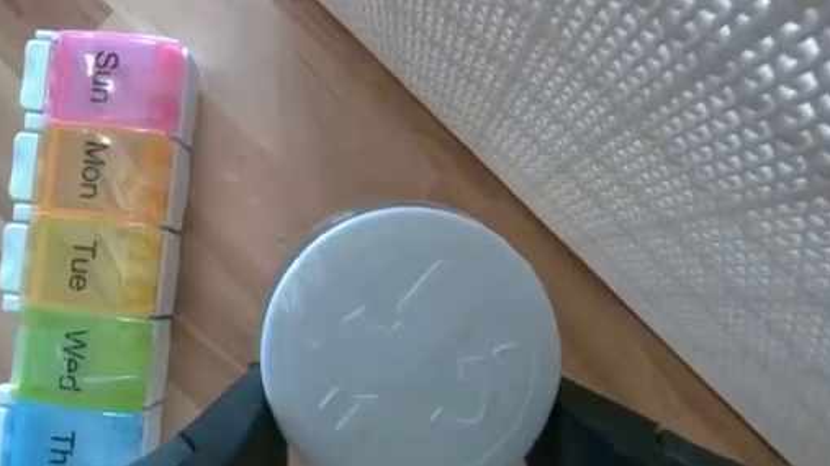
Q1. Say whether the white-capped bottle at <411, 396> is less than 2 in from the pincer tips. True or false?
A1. true

